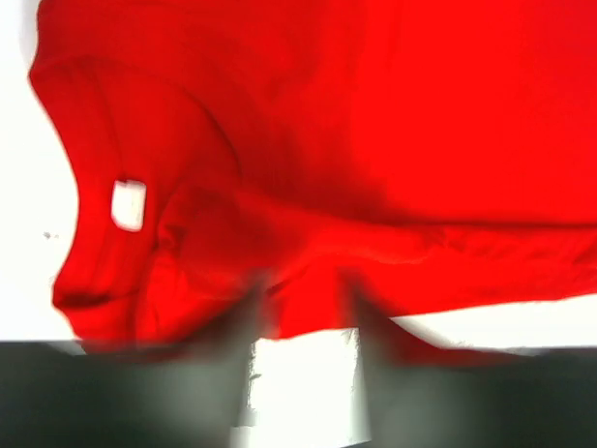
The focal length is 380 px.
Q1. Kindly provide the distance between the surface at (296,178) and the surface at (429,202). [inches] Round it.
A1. approximately 4 in

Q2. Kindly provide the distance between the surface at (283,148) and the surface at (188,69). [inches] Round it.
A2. approximately 3 in

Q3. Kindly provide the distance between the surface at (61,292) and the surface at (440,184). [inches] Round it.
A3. approximately 11 in

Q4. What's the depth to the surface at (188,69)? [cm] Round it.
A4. approximately 20 cm

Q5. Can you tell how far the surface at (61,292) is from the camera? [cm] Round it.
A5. approximately 23 cm

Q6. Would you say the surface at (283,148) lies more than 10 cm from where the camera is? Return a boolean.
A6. true

